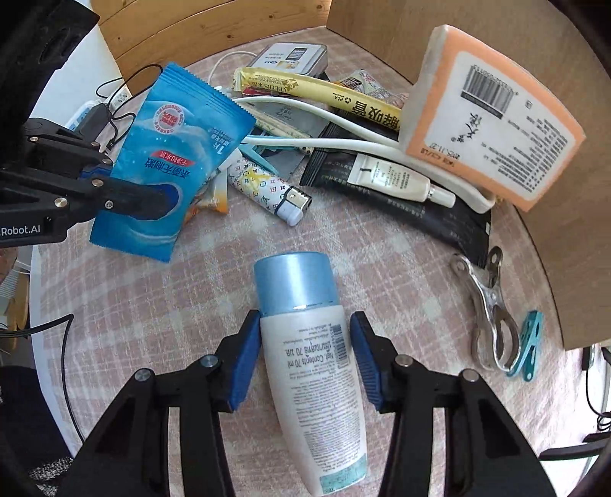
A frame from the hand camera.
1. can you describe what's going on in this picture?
black robot grippers are working over a table with a checkered cloth, which has a pile of packets, tubes, a white cable and other small items on it. one gripper holds a blue packet on the left, and another with blue pads is around an item at the bottom. there are wooden-looking panels behind the table.
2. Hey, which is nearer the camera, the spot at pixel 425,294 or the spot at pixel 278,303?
The spot at pixel 278,303
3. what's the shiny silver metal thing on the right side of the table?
a metal clip
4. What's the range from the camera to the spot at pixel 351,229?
14.9 centimetres
